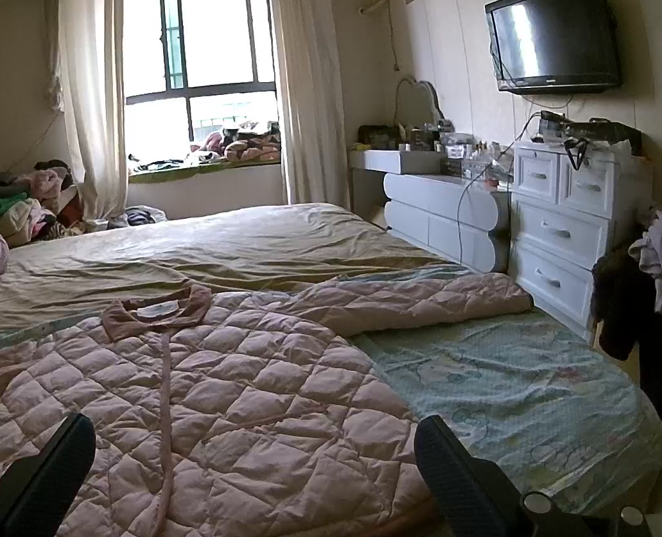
### Looking at this photo, is point column 551, row 130 or point column 555, row 321 farther from where the picture was taken?
point column 551, row 130

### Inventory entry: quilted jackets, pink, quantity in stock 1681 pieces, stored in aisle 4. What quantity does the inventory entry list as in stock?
1681 pieces

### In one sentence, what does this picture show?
It shows a gripper's view of a pink quilted jacket laid flat on a bed in a cluttered bedroom.

### which one closer to camera, point column 304, row 124 or point column 9, row 179?
point column 9, row 179

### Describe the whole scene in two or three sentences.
A pink quilted jacket lies spread out on a large bed in a lived-in bedroom, with two dark gripper fingers at the bottom of the view. Behind the bed are a bright window with pale curtains and piles of clothes nearby. On the right, white drawers with clutter on top stand below a wall-mounted TV.

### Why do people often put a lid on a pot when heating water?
A lid keeps the heat in, so the water boils sooner.

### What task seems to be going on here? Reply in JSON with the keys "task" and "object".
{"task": "handling a garment laid out on a bed, possibly to fold it", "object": "pink quilted jacket"}

### How far off is the coat located at column 207, row 401 from whoever took this picture?
about 1.4 feet

